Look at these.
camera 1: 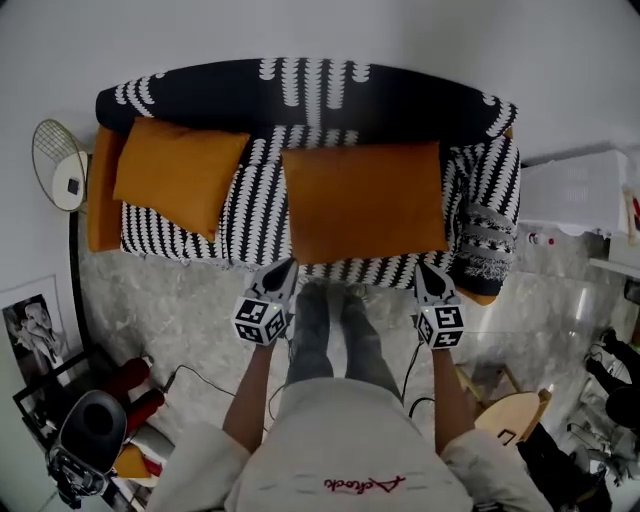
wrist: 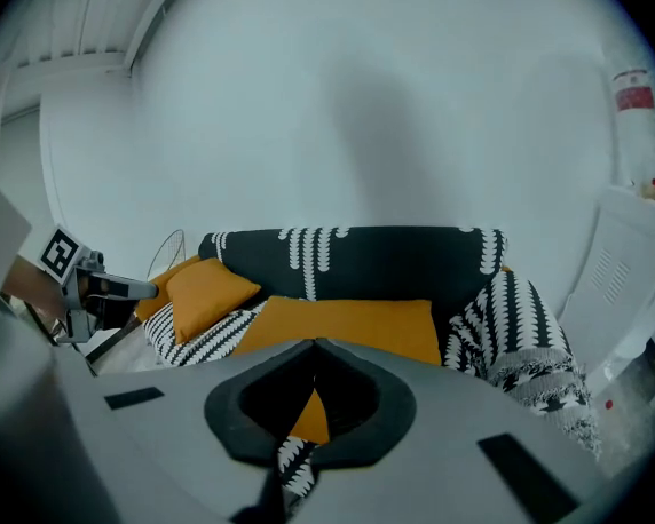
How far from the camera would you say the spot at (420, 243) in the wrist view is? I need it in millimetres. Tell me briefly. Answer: Somewhere near 493 mm.
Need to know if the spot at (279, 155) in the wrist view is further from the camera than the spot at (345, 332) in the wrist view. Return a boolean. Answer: true
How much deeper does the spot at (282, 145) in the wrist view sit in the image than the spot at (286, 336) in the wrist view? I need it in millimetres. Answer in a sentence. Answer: It's 128 mm farther away.
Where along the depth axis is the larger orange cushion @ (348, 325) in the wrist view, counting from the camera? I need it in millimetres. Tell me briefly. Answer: Looks like 446 mm.
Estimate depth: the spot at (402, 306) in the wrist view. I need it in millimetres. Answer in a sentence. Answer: It's roughly 476 mm from the lens.
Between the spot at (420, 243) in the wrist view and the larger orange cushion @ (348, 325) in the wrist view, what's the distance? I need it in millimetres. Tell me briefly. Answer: Approximately 321 mm.
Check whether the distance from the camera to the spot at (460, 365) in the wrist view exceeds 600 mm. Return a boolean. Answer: false
